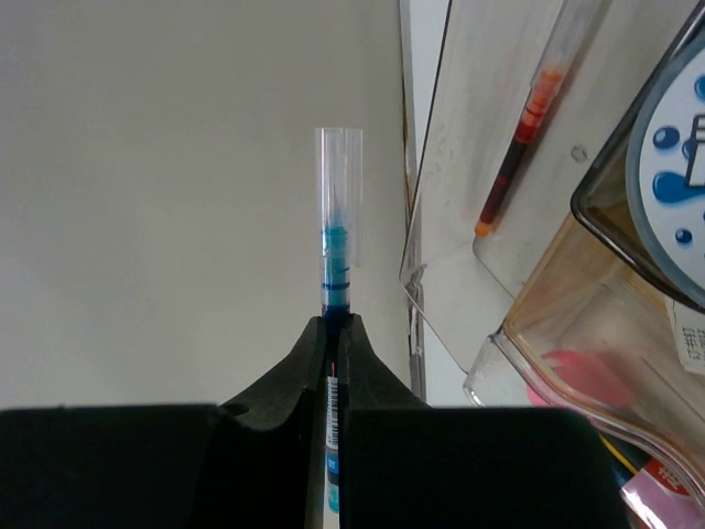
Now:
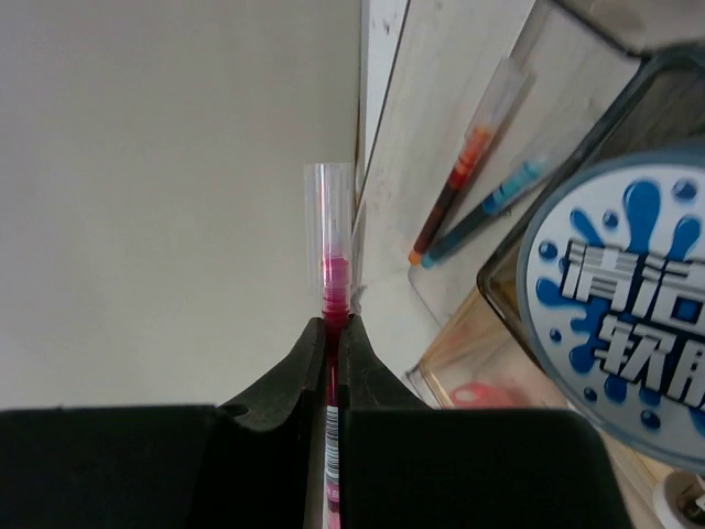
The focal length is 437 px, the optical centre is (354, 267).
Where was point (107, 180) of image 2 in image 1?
[171, 175]
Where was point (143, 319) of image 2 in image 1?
[210, 314]
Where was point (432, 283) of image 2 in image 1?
[500, 252]
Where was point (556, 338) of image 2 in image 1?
[685, 240]
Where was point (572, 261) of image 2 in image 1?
[700, 141]
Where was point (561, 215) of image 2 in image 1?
[681, 90]
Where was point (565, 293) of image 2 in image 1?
[694, 182]
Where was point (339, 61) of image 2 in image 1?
[386, 38]
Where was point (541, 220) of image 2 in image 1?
[654, 105]
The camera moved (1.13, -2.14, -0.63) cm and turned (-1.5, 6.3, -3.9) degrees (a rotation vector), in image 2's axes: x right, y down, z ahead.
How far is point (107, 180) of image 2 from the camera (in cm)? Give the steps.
Same point in image 1: (171, 175)
Lens distortion: small
Corrected for the turn = (171, 175) rotated by (1.5, -6.3, 3.9) degrees = (118, 143)
Disparity in y = 143 − 180 = -37 px
Pixels from centre = 143 − 267 = -124 px
Depth = (focal length × move down − pixels from centre × move ahead) ÷ disparity = (437 × (-2.14) − (-124) × (-0.63)) ÷ (-37) = (-935.18 − 78.12) ÷ (-37) = -1013.3 ÷ (-37) = 27.4 cm
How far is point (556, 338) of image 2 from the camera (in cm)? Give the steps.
Same point in image 1: (685, 240)
Lens distortion: small
Corrected for the turn = (685, 240) rotated by (1.5, -6.3, 3.9) degrees = (617, 250)
Disparity in y = 250 − 338 = -88 px
Pixels from centre = 250 − 267 = -17 px
Depth = (focal length × move down − pixels from centre × move ahead) ÷ disparity = (437 × (-2.14) − (-17) × (-0.63)) ÷ (-88) = (-935.18 − 10.71) ÷ (-88) = -945.89 ÷ (-88) = 10.7 cm
